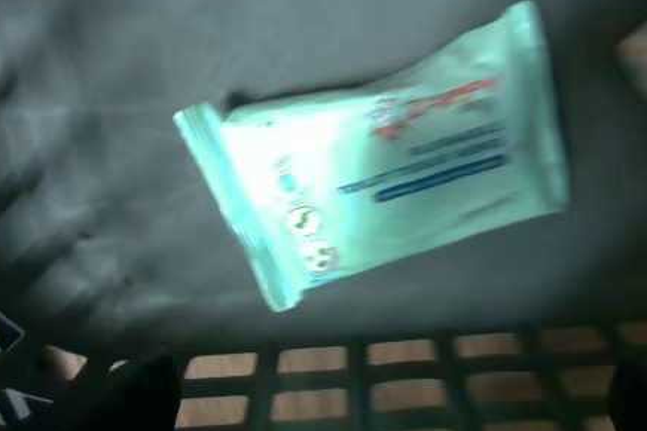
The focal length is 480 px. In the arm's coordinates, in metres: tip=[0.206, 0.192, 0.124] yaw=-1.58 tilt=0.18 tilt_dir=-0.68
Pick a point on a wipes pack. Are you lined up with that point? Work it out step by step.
Wipes pack: at (365, 174)
Going straight down, the gripper lands at: (360, 224)
Offset right in the image ≈ 0.002 m
Offset up in the image ≈ 0.019 m
Image right, in the arm's axes = (cos(yaw), sin(yaw)) = (cos(-1.58), sin(-1.58)) = (-0.009, -1.000)
Image up, in the arm's axes = (-sin(yaw), cos(yaw)) = (1.000, -0.009)
Move = offset right × image right + offset up × image up = 0.002 × (-0.009, -1.000) + 0.019 × (1.000, -0.009) = (0.019, -0.002) m
Goal = tip + move = (0.206, 0.192) + (0.019, -0.002) = (0.225, 0.190) m
Length of the move = √(0.019² + (-0.002)²) = 0.019 m
Lined up (within 0.02 m)? 0.019 < 0.02, so yes
